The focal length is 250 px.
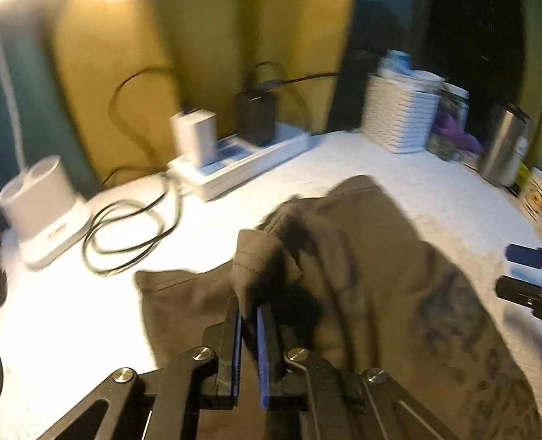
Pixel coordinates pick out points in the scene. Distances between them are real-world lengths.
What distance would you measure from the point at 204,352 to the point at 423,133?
1.504 ft

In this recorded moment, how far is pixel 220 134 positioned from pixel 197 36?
138mm

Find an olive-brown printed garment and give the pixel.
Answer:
[408,281]

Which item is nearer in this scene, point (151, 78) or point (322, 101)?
point (151, 78)

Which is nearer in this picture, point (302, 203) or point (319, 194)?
point (302, 203)

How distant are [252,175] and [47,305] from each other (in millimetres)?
263

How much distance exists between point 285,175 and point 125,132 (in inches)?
7.86

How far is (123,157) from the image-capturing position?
0.270 metres

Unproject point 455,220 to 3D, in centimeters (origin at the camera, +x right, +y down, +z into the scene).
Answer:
(24.0, -0.5, 26.3)

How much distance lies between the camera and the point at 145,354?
0.140 metres

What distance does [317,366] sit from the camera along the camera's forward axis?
6.8cm

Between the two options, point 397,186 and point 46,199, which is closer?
point 46,199

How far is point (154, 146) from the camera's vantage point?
0.906ft

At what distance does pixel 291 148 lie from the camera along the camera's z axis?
1.084ft

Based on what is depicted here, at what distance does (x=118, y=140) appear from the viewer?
9.75 inches

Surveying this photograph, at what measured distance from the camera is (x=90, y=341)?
138 millimetres

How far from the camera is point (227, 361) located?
0.070 m

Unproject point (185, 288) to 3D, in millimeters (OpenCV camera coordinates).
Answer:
(-63, 50, 173)
